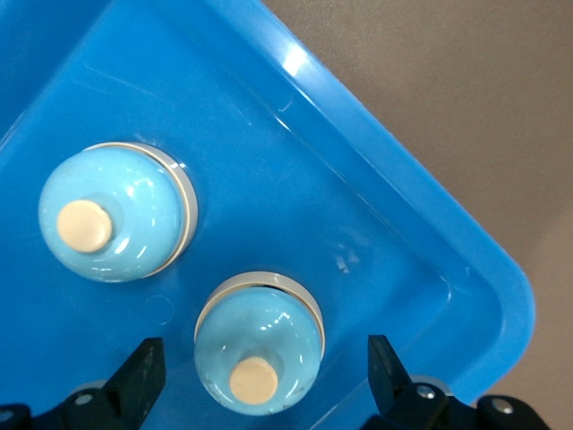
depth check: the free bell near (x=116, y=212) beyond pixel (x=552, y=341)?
No.
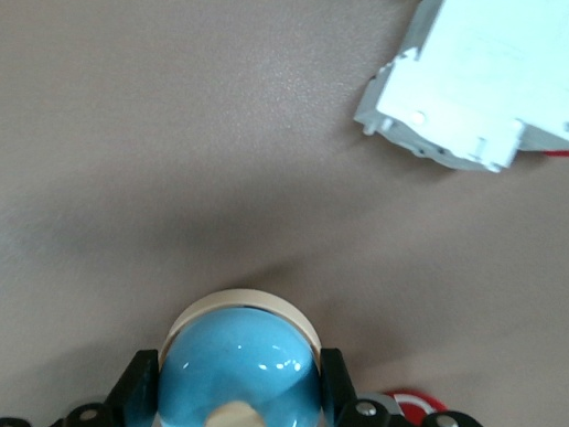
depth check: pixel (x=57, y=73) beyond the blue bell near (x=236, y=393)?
Yes.
